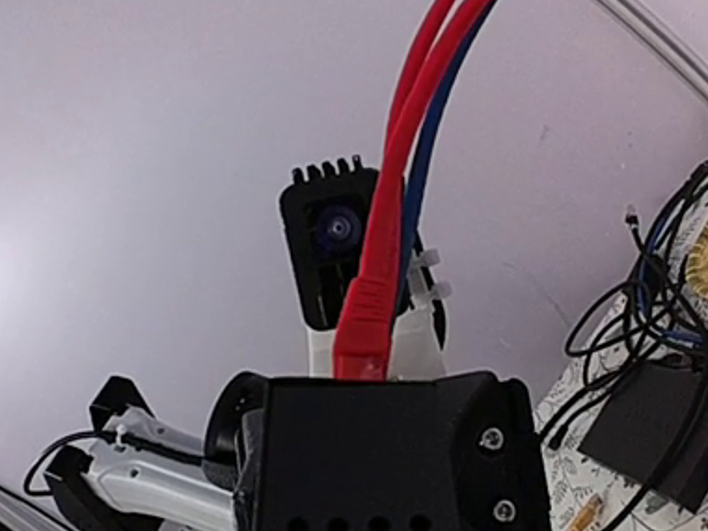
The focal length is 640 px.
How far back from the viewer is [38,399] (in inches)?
30.05

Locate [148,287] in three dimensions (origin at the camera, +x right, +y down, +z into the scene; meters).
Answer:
(-0.251, 0.026, 0.747)

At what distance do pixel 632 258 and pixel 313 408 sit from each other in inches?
30.03

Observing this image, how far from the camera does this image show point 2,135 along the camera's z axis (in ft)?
2.329

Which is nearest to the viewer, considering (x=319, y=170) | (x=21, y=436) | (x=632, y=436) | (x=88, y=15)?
(x=319, y=170)

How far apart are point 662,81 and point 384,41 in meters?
0.359

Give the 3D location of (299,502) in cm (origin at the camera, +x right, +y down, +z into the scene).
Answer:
(-0.7, 2.9, 7.5)

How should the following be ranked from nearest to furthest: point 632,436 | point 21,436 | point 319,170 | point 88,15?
point 319,170 → point 632,436 → point 88,15 → point 21,436

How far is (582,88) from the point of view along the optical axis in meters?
0.730

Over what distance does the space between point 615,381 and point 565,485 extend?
0.113 metres

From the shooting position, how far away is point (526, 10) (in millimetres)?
715

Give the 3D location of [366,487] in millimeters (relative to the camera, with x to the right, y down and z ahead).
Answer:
(2, 28, 77)

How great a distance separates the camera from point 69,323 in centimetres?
74.9

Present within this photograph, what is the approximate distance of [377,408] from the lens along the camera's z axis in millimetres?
87

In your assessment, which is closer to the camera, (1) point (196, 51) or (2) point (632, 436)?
(2) point (632, 436)

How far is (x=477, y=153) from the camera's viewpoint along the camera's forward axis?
2.422 ft

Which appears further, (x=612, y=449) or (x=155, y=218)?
(x=155, y=218)

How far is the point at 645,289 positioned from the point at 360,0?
1.491 feet

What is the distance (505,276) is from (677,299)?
242 millimetres

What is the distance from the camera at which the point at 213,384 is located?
0.766 m

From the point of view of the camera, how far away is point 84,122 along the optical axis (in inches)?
28.11

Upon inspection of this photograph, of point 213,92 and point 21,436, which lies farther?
point 21,436

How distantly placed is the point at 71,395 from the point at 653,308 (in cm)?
70.2
